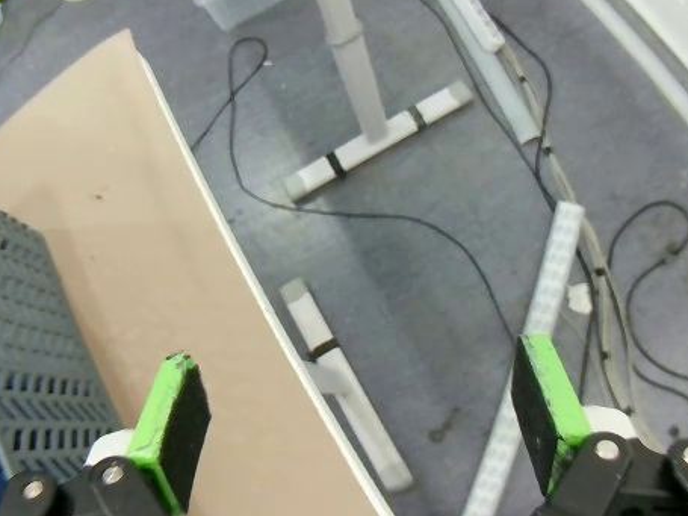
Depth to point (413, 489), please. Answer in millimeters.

about 1110 mm

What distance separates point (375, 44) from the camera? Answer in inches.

about 55.0 in

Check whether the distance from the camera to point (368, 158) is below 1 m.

no

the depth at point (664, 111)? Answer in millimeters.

about 1187 mm

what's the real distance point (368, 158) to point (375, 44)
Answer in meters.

about 0.346 m

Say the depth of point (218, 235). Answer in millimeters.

about 350 mm

